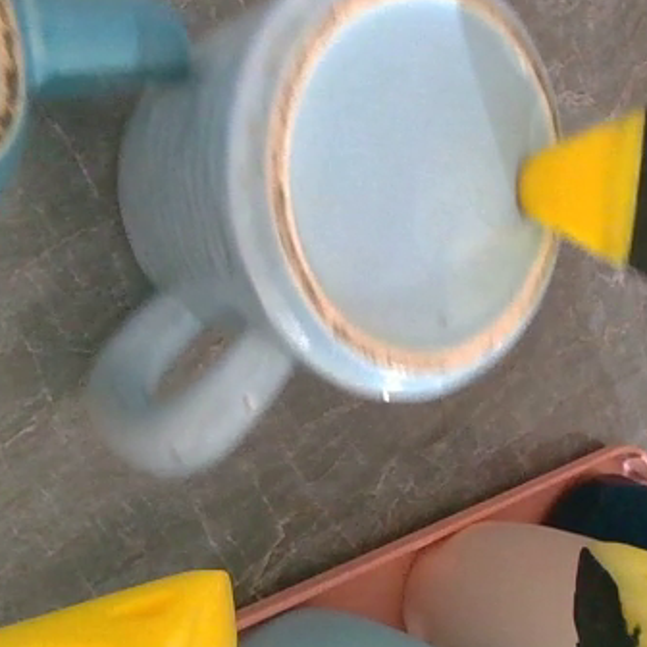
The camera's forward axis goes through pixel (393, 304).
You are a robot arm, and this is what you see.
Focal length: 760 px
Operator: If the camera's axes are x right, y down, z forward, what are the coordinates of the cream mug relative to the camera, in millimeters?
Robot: 33, 101, 257
